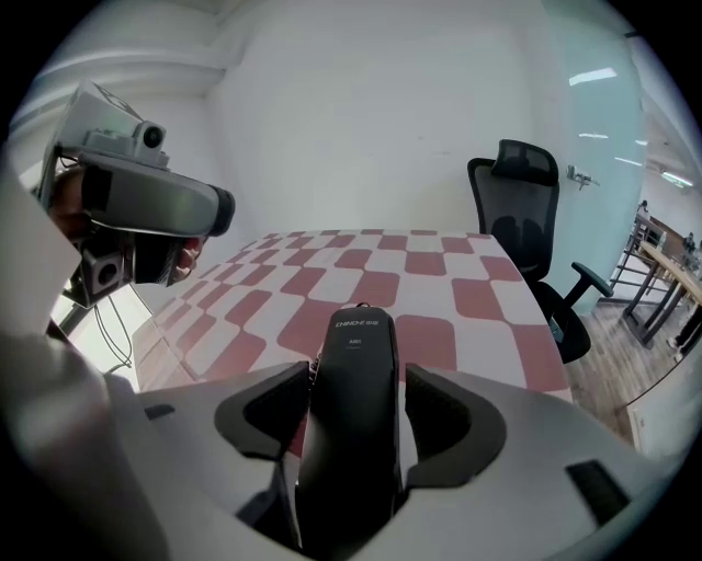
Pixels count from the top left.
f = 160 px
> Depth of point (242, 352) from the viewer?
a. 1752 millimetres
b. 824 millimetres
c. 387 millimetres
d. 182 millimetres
d
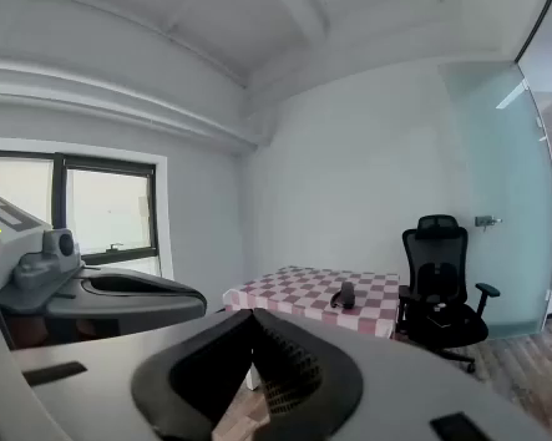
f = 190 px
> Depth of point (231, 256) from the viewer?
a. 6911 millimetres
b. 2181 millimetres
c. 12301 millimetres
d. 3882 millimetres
b
